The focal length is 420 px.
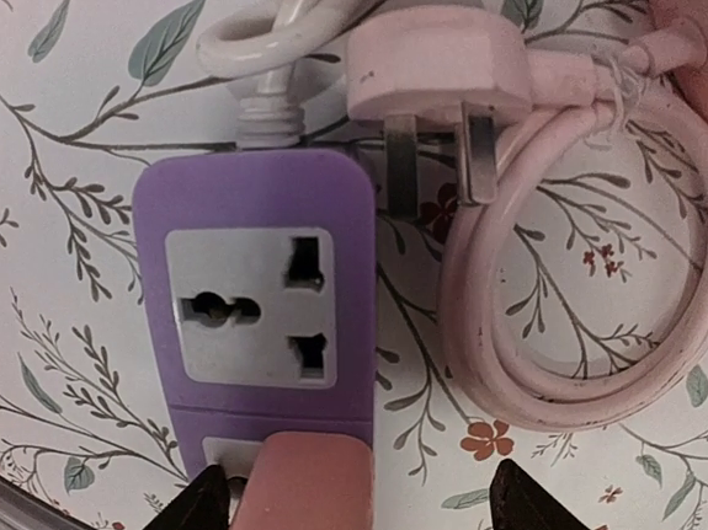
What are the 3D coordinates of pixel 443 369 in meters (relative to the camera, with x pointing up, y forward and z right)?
(-0.030, 0.115, 0.026)

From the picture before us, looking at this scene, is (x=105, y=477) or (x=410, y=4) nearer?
(x=410, y=4)

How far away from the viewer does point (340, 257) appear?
0.251 feet

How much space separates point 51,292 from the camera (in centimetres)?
11.7

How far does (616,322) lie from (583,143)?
54 millimetres

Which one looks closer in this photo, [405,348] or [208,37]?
[208,37]

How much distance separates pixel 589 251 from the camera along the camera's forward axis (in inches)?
4.08

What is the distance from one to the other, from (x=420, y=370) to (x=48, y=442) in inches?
6.27

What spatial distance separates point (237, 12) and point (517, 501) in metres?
0.13

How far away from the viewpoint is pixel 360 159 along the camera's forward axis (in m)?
0.10

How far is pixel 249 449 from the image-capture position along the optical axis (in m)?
0.09

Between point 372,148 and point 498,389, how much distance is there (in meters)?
0.07

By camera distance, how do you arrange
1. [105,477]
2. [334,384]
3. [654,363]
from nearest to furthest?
[334,384], [654,363], [105,477]

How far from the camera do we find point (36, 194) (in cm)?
10.8

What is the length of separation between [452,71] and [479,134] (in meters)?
0.01

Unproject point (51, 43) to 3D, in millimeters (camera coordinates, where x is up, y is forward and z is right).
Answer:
(69, 94, -94)

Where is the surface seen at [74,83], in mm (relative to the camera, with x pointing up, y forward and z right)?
(54, 98, -83)

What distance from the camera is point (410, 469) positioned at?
127mm

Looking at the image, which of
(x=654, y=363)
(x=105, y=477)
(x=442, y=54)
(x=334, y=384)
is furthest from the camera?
(x=105, y=477)

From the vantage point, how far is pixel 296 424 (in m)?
0.09

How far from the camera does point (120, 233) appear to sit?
0.11 meters

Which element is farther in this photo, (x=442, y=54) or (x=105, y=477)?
(x=105, y=477)

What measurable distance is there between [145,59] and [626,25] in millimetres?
132
